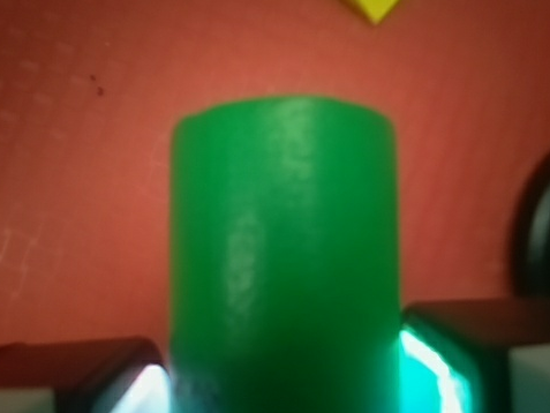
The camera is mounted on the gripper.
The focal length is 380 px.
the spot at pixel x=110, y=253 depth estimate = 103 millimetres
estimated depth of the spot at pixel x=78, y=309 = 101 millimetres
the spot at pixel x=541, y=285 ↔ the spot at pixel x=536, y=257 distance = 8 millimetres
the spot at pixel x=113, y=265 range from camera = 103 millimetres
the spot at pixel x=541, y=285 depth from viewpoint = 101 millimetres
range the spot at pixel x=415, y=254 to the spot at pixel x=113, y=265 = 86 millimetres
